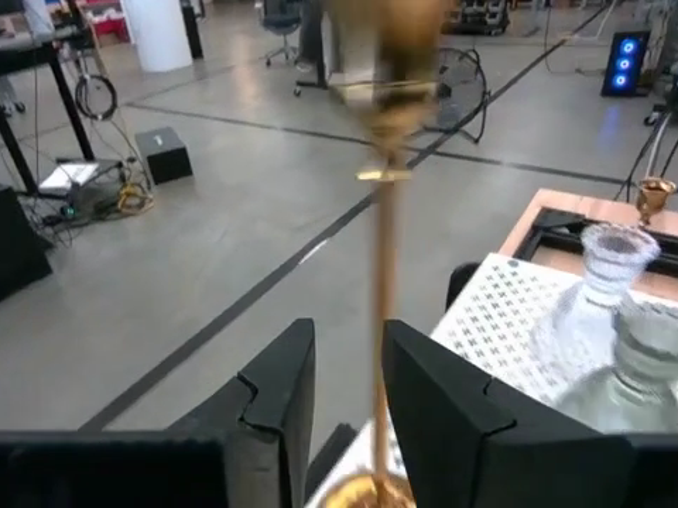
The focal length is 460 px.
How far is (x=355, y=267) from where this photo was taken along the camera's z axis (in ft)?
6.601

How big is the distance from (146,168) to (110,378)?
1796 millimetres

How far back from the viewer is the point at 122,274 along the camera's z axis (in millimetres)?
2072

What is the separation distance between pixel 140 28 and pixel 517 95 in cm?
375.9

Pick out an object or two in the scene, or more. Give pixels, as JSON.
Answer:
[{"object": "shaft", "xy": [384, 282]}]

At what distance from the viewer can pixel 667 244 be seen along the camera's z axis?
65.8 centimetres

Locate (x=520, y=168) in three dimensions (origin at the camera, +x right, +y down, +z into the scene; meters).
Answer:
(1.022, -0.484, 2.662)

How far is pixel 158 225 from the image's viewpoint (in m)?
2.437

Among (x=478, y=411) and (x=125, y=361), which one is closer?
(x=478, y=411)

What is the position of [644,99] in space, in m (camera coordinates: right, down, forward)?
(2.183, -1.109, 3.413)

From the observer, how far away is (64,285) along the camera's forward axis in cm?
203.7

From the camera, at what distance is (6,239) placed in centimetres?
188.4

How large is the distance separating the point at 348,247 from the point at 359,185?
24.49 inches

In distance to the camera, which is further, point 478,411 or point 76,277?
point 76,277

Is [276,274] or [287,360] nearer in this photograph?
[287,360]

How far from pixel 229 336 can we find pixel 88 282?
2.742ft

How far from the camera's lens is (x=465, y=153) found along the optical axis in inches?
113.83

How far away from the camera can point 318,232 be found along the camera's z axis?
88.82 inches
